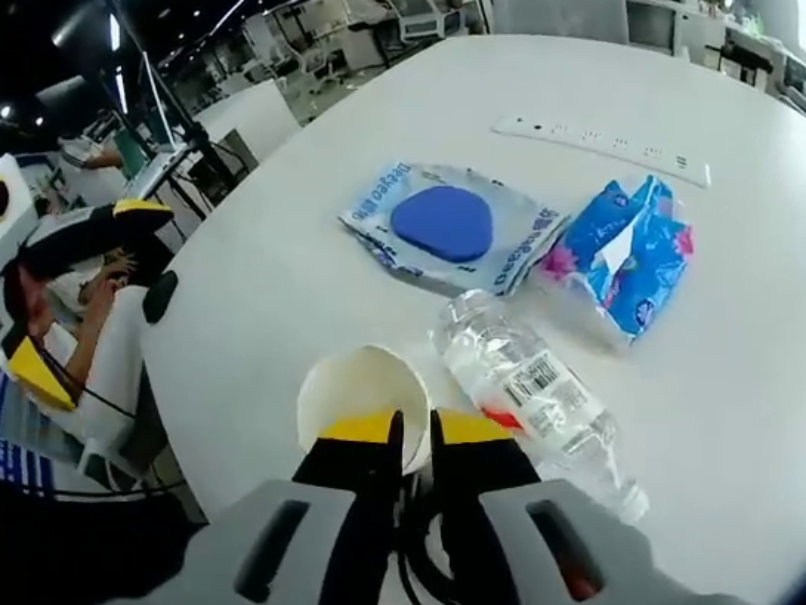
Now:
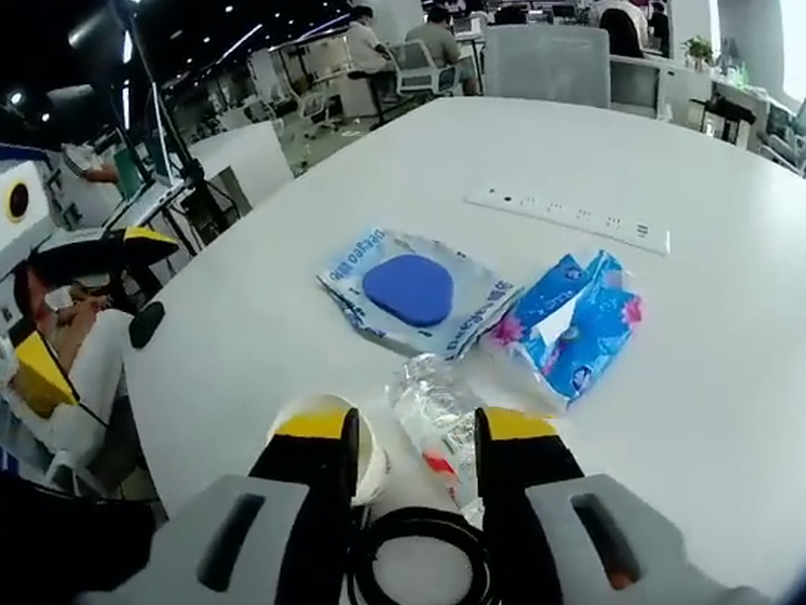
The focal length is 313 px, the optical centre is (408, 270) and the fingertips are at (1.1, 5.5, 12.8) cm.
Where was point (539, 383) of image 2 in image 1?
[601, 318]
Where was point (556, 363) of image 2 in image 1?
[617, 296]
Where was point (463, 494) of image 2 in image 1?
[535, 452]
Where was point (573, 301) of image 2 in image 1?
[629, 227]
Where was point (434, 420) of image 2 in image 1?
[491, 367]
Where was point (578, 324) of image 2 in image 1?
[635, 253]
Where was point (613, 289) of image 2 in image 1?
[664, 217]
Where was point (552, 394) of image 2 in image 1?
[615, 330]
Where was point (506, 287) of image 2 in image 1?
[552, 215]
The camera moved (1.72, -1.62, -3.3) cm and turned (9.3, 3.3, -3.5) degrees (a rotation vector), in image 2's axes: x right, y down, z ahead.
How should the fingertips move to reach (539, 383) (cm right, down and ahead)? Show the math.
Match in image 1: (601, 318)
Lens distortion: too large to triangulate
Depth by eye ≈ 22.1 cm
Right of the camera ≈ 10.3 cm
Down from the camera ≈ 9.0 cm
From the fingertips = (right, down, depth) - fingertips = (10.3, 9.0, 22.1) - (1.1, 5.5, 12.8) = (9.2, 3.5, 9.3) cm
Between the fingers? no
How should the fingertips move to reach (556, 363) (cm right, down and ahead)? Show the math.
Match in image 1: (617, 296)
Lens distortion: too large to triangulate
Depth by eye ≈ 21.7 cm
Right of the camera ≈ 11.5 cm
Down from the camera ≈ 7.3 cm
From the fingertips = (right, down, depth) - fingertips = (11.5, 7.3, 21.7) - (1.1, 5.5, 12.8) = (10.4, 1.8, 8.9) cm
Between the fingers? no
